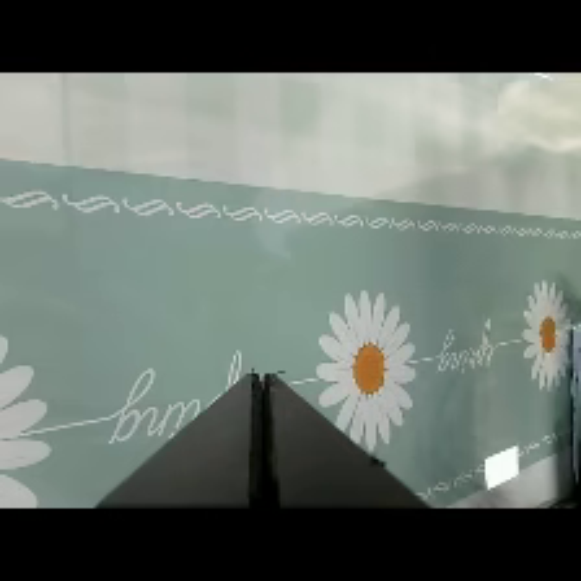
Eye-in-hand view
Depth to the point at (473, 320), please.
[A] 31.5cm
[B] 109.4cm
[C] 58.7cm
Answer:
C
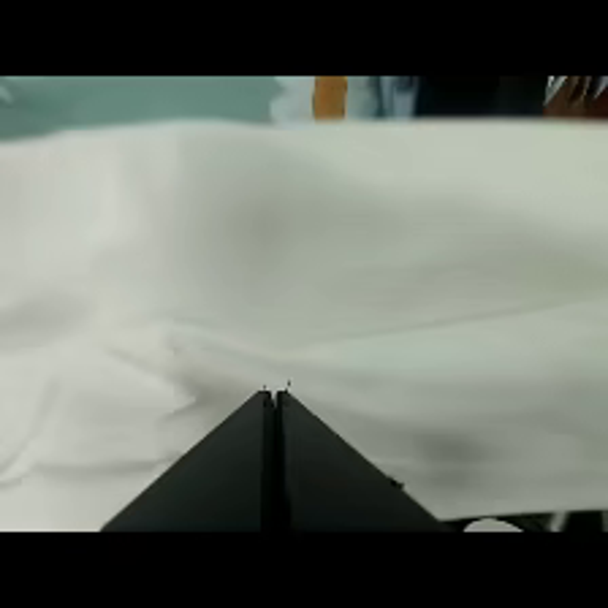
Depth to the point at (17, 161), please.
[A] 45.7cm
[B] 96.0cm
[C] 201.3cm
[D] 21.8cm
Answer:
D
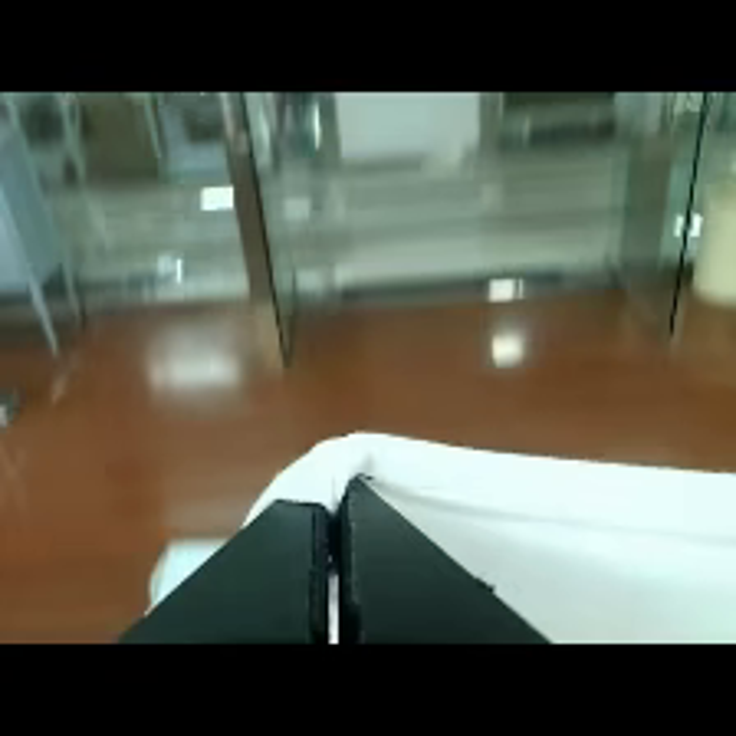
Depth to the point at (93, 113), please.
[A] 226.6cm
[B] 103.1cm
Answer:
B
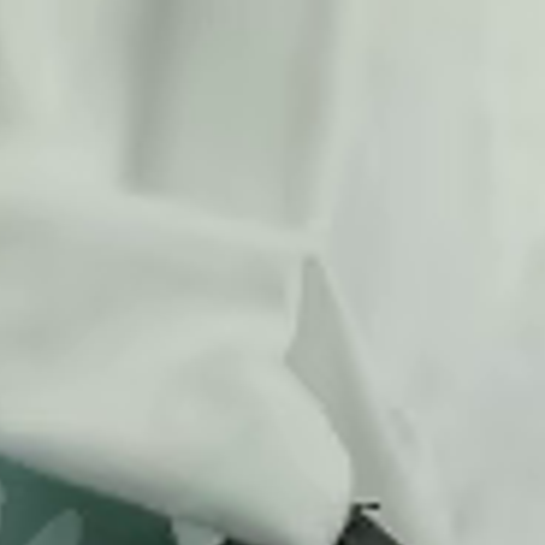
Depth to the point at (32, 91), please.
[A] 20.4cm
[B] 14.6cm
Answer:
A
